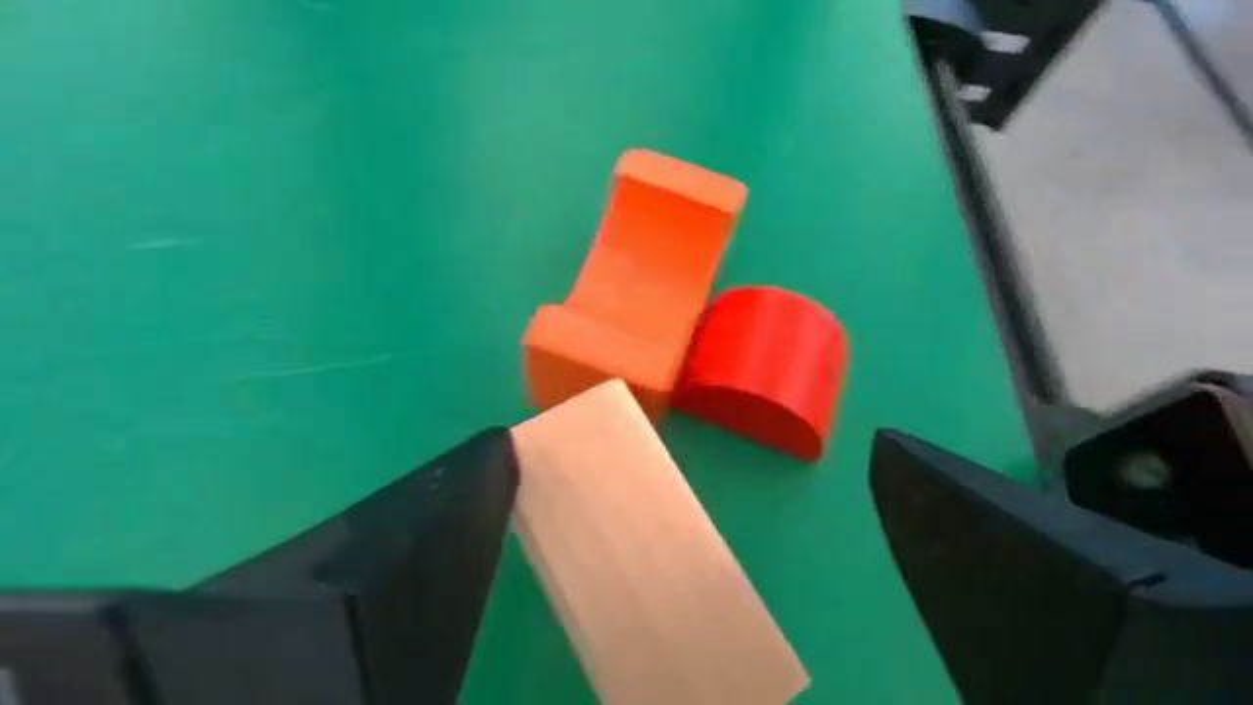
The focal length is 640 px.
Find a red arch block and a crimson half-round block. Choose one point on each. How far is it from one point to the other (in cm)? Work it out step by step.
Red arch block: at (602, 335), depth: about 11.2 cm
Crimson half-round block: at (768, 353), depth: about 12.3 cm
Difference across the image: about 3.2 cm
Depth difference = 12.3 - 11.2 = 1.1 cm
Total distance = sqrt(difference across the image^2 + depth difference^2) = sqrt(3.2^2 + 1.1^2) = 3.4 cm
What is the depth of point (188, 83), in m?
0.163
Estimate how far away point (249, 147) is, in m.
0.155
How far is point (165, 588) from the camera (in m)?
0.108
